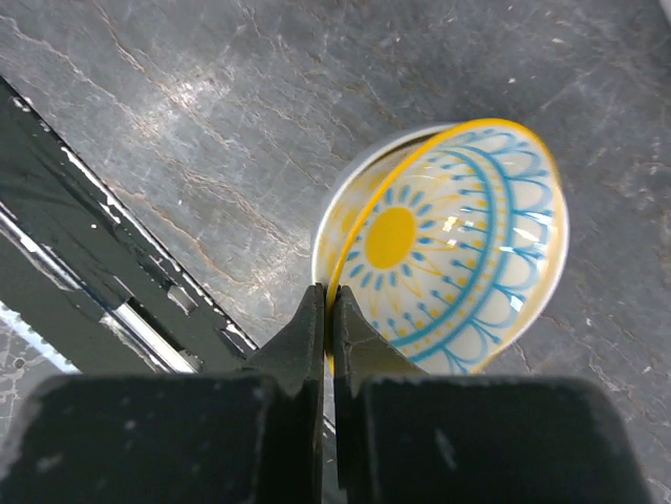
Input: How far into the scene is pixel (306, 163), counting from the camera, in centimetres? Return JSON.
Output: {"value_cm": 23.3}
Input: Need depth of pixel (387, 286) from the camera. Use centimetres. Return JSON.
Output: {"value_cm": 19.5}
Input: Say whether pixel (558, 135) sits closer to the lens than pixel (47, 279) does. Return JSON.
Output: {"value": true}
